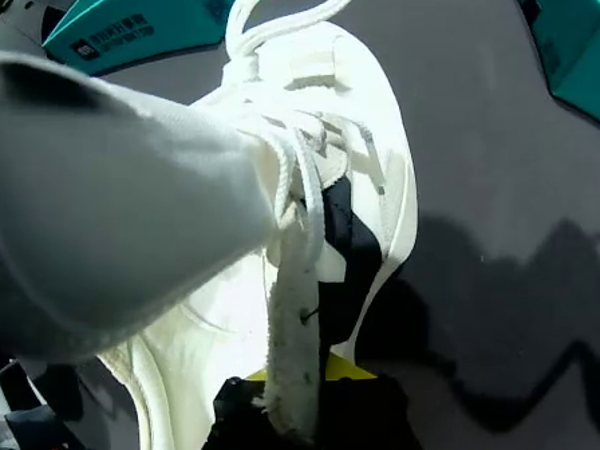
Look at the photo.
In camera coordinates, the spot at 435,342 has a depth of 18.3 cm.
In camera coordinates, the spot at 465,97 has a depth of 21.6 cm.
In camera coordinates, the spot at 427,212 has a depth of 20.5 cm.
In camera coordinates, the spot at 457,176 has a depth of 20.5 cm.
In camera coordinates, the spot at 157,51 has a depth of 32.4 cm.
In camera coordinates, the spot at 520,190 has a depth of 18.8 cm.
